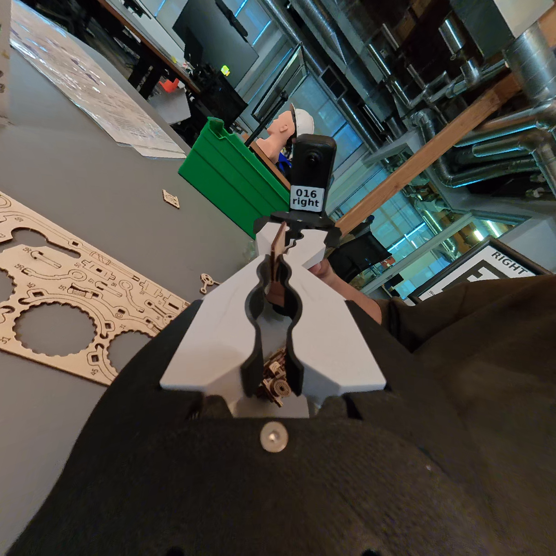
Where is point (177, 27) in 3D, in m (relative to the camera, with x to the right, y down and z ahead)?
(-1.882, -4.720, 4.388)

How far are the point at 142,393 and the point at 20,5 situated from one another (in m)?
0.652

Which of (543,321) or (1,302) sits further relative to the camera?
(543,321)

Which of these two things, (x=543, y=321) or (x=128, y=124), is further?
(x=128, y=124)

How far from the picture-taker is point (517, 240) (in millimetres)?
2395

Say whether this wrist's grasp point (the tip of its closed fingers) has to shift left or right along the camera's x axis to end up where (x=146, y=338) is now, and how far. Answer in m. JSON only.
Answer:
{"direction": "left", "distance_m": 0.090}

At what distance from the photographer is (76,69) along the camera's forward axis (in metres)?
0.365

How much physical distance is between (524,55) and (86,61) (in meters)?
2.924

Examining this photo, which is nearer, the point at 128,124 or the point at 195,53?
the point at 128,124

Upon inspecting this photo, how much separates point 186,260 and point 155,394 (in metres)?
0.210

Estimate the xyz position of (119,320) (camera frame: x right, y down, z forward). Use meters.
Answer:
(-0.103, 0.028, 0.152)

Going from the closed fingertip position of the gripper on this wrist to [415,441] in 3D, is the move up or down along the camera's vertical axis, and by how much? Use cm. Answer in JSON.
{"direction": "down", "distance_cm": 5.2}

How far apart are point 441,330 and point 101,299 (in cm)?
44.9

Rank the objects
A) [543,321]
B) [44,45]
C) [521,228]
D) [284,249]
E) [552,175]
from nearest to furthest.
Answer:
1. [284,249]
2. [543,321]
3. [44,45]
4. [552,175]
5. [521,228]

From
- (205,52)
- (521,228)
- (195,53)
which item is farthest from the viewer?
(205,52)

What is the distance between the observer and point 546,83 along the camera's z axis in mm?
1821

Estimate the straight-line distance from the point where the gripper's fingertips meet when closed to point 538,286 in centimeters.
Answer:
36.2

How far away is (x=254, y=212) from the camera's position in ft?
1.465

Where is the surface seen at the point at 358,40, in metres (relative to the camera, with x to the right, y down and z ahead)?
(1.233, -3.642, 3.580)

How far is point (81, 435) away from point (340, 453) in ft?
0.194

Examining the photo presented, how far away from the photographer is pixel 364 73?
421.4 centimetres

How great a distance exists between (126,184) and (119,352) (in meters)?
0.208

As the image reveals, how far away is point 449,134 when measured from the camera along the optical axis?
7.794 ft

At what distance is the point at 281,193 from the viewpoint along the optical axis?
620mm

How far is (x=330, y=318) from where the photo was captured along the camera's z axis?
0.086 meters

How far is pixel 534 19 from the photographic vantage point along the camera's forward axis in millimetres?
1652

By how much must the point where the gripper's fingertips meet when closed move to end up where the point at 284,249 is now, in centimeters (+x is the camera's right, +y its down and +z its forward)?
(0.5, -0.6, 1.9)
